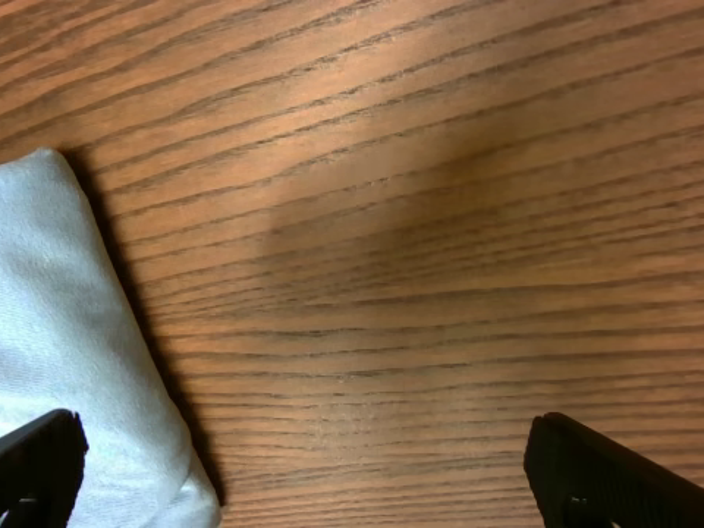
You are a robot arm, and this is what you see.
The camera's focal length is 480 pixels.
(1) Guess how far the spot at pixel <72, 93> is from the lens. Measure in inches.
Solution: Approx. 6.2in.
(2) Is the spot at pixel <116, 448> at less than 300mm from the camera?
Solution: Yes.
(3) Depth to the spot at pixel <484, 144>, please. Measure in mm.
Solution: Approx. 153mm.
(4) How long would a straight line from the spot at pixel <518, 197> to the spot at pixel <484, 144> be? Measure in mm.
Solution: Approx. 20mm.
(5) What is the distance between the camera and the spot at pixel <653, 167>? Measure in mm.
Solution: Approx. 151mm.
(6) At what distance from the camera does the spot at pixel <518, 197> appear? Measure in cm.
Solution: Approx. 15.7cm.
